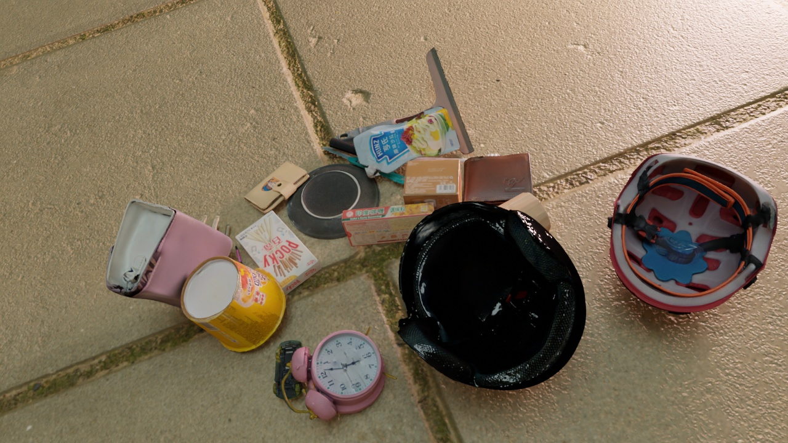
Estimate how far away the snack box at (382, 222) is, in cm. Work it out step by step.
Endpoints: (342, 219), (434, 210)
Physical size ≈ 15.9 cm
Size in pixels = √((434 − 342)² + (219 − 210)²) = 92 px
Focal length ≈ 560 px
Depth = focal length × physical size / size in pixels = 560 × 15.9 / 92 = 96.8 cm
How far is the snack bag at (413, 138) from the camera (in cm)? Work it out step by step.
Endpoints: (357, 158), (453, 125)
Physical size ≈ 19.3 cm
Size in pixels = √((453 − 357)² + (158 − 125)²) = 102 px
Depth = focal length × physical size / size in pixels = 560 × 19.3 / 102 = 106.0 cm
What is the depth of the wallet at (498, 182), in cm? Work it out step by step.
Endpoints: (463, 178), (531, 178)
Physical size ≈ 12.2 cm
Size in pixels = 531 − 463 = 68 px
Depth = focal length × physical size / size in pixels = 560 × 12.2 / 68 = 100.5 cm
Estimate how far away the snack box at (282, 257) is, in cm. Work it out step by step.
Endpoints: (252, 223), (304, 281)
Physical size ≈ 13.7 cm
Size in pixels = √((304 − 252)² + (281 − 223)²) = 78 px
Depth = focal length × physical size / size in pixels = 560 × 13.7 / 78 = 98.4 cm
